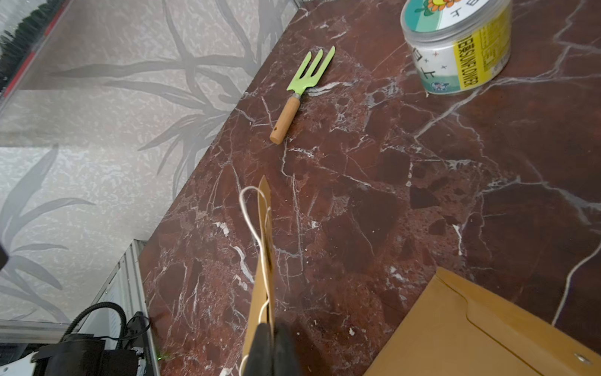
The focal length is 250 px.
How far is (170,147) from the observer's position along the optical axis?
0.594m

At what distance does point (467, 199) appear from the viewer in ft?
0.851

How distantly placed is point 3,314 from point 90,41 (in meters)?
0.628

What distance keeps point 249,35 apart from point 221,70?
4.12 inches

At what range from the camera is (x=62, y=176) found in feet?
1.576

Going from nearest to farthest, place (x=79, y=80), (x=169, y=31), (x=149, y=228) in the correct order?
(x=79, y=80) → (x=169, y=31) → (x=149, y=228)

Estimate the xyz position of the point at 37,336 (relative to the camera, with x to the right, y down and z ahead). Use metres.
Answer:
(-0.659, 0.349, 0.548)

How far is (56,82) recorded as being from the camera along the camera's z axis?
419 millimetres

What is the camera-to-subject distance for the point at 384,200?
302 millimetres

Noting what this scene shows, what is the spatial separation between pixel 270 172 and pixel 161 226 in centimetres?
34.1

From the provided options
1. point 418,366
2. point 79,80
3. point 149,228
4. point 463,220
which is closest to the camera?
point 418,366

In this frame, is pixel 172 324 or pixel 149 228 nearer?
pixel 172 324

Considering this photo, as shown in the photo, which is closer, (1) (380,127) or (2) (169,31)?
(1) (380,127)

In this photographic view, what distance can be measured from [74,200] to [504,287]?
2.424 feet

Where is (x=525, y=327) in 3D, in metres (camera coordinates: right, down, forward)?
(0.158, 0.093, 0.200)

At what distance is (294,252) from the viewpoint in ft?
1.115

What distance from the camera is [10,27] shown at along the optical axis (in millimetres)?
353

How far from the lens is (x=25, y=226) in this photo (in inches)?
18.70

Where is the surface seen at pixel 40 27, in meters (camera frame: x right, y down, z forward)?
(-0.386, -0.223, 0.328)

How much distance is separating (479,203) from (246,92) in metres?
0.492

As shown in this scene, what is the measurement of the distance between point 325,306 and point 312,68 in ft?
1.215

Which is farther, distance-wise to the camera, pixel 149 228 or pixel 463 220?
pixel 149 228

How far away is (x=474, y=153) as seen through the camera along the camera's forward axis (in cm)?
27.3
